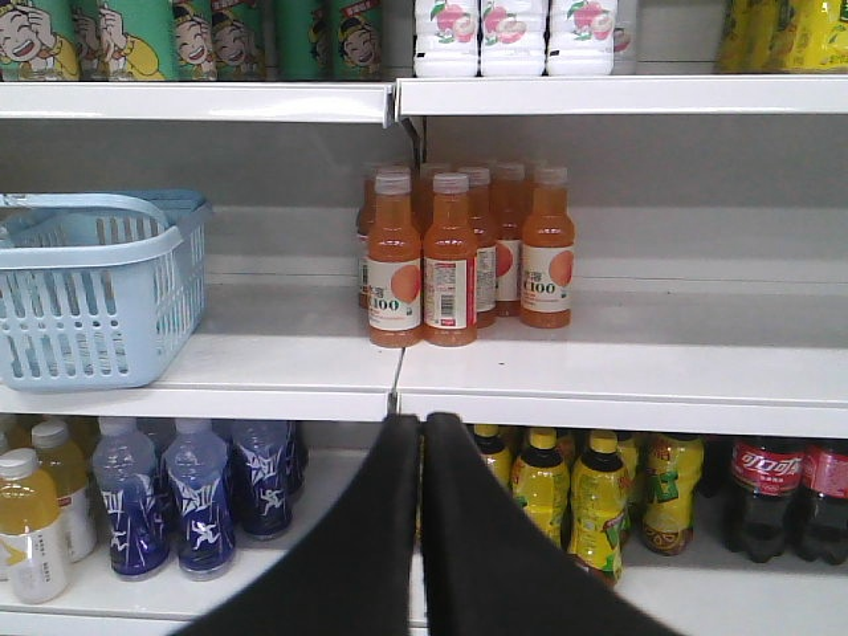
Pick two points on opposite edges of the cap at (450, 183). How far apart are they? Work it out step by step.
Actual span ≈ 3.8 cm
Edges: (433, 183), (468, 183)
Span in the image = 468 − 433 = 35 px
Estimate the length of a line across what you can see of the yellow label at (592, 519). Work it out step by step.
Actual span ≈ 5.3 cm
Edges: (573, 518), (621, 521)
Span in the image = √((621 − 573)² + (521 − 518)²) = 48 px
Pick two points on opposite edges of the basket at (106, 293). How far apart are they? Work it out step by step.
Actual span ≈ 19.3 cm
Edges: (106, 194), (106, 387)
Span in the image = 387 − 194 = 193 px
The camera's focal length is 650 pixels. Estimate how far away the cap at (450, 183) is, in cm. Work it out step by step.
Distance from the camera = focal length × actual span ÷ span in the image = 650 × 3.8 ÷ 35 = 70.6 cm
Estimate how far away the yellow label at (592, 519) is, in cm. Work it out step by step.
Distance from the camera = focal length × actual span ÷ span in the image = 650 × 5.3 ÷ 48 = 71.8 cm
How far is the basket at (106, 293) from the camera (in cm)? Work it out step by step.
Distance from the camera = focal length × actual span ÷ span in the image = 650 × 19.3 ÷ 193 = 65.0 cm
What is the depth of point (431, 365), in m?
0.72
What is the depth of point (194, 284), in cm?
78.5
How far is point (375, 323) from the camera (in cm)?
76.6
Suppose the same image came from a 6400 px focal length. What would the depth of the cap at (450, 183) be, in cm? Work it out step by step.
Distance from the camera = focal length × actual span ÷ span in the image = 6400 × 3.8 ÷ 35 = 694.9 cm
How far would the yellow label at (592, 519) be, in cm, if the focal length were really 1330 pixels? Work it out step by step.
Distance from the camera = focal length × actual span ÷ span in the image = 1330 × 5.3 ÷ 48 = 146.9 cm
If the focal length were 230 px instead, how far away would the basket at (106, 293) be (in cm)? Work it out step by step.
Distance from the camera = focal length × actual span ÷ span in the image = 230 × 19.3 ÷ 193 = 23.0 cm
